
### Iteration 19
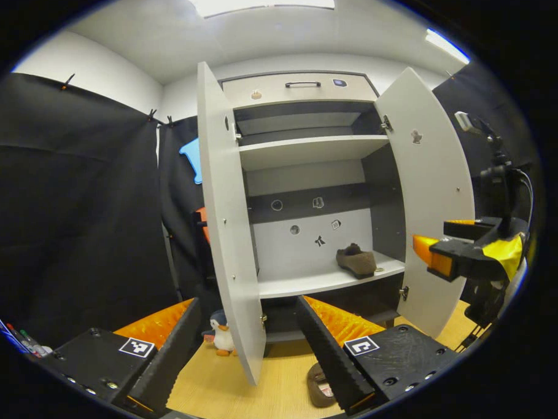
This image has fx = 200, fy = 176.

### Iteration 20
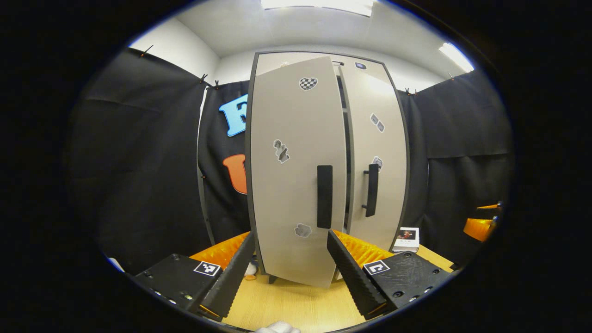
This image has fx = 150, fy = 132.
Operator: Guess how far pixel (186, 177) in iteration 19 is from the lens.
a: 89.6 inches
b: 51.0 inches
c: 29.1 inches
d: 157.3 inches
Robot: b
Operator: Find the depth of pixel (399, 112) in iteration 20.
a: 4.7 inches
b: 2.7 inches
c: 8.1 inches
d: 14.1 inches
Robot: d
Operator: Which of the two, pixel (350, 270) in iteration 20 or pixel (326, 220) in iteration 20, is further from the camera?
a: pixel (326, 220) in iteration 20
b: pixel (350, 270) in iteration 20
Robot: a
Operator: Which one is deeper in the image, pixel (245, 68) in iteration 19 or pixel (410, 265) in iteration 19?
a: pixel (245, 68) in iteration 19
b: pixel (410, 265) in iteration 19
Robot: a
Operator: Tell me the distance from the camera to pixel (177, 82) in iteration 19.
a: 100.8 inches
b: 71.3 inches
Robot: b
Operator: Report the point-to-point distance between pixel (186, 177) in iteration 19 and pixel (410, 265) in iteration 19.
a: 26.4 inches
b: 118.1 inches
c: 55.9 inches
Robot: c
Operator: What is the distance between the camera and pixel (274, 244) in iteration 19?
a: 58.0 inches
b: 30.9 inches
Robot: b
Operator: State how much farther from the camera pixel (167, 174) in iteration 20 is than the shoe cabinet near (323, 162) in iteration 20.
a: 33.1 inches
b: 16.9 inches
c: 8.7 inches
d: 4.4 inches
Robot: b
